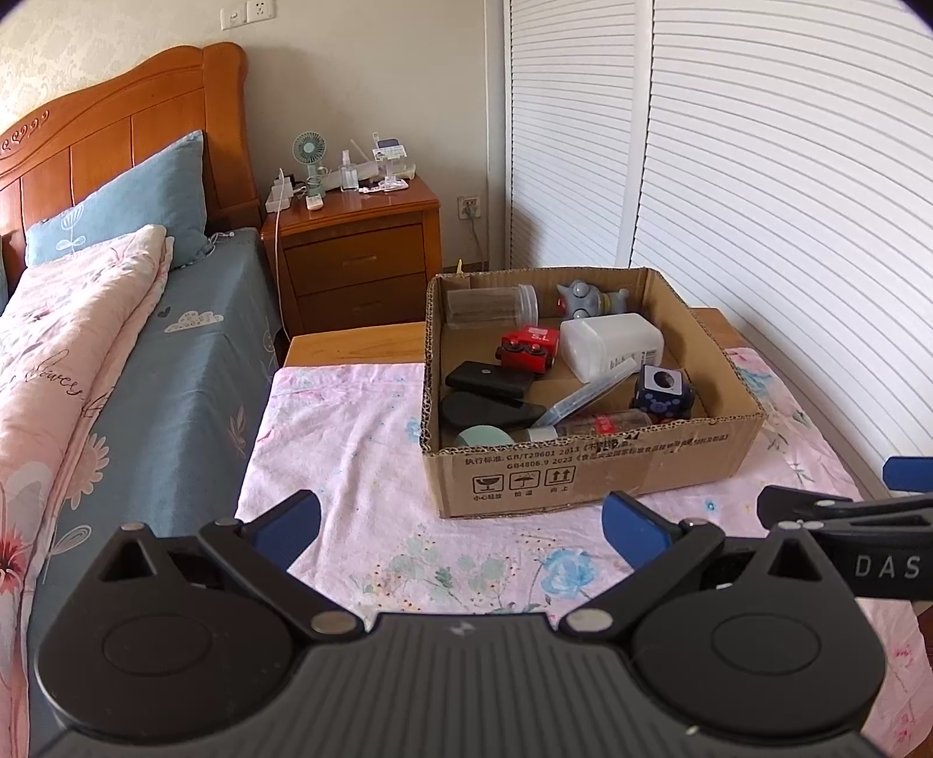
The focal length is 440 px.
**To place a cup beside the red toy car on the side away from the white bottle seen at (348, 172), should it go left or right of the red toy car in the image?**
right

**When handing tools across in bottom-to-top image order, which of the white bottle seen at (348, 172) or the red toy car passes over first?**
the red toy car

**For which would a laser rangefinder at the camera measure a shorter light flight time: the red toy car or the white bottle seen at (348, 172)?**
the red toy car

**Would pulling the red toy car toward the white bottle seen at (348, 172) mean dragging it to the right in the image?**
no

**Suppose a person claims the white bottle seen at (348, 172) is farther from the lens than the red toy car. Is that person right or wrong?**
right

